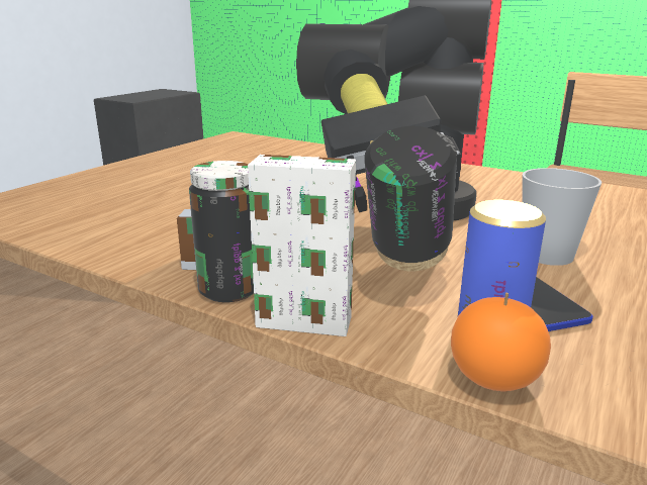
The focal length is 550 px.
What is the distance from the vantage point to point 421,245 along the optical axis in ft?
1.795

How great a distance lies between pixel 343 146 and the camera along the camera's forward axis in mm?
601

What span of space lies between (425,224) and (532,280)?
10.9cm

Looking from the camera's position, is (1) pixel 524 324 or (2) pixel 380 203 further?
(2) pixel 380 203

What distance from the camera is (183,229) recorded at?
0.640m

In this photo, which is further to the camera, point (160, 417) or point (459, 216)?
point (160, 417)

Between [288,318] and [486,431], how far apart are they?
20.2 cm

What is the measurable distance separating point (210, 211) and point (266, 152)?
68.8 centimetres

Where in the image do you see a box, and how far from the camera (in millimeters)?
(302, 243), 497 millimeters

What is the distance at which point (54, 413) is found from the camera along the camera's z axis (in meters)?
1.595

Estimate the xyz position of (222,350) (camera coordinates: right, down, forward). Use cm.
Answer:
(-34.6, 37.0, 189.8)

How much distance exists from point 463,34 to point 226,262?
0.462m

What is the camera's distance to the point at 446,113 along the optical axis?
768 mm

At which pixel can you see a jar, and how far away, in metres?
(411, 196), 0.498 metres

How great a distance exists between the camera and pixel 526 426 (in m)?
0.419

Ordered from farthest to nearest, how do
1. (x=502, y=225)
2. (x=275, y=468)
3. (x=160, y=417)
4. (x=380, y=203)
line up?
(x=160, y=417) > (x=275, y=468) > (x=380, y=203) > (x=502, y=225)

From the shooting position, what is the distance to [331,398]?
1665 millimetres

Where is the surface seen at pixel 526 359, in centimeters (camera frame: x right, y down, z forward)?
(15.3, 8.8, 41.6)

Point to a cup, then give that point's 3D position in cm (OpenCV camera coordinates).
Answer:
(560, 209), at (27.6, -3.8, 64.2)

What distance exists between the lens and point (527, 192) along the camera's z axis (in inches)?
26.23

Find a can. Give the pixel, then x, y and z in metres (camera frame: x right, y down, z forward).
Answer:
[501, 252], at (0.156, 0.008, 0.482)
